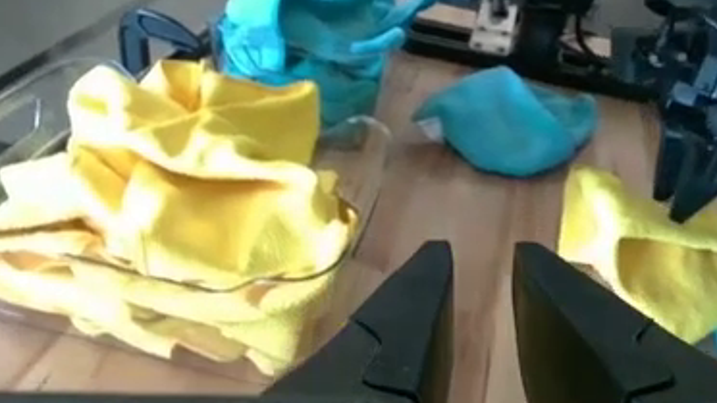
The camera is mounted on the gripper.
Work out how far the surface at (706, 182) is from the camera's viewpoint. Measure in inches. 15.5 in
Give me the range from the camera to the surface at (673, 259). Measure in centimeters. 44.3 cm
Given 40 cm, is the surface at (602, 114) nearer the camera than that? no
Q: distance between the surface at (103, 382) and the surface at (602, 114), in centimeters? 56.2 cm
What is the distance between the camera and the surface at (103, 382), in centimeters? 39.6 cm
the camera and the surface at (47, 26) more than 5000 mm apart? no
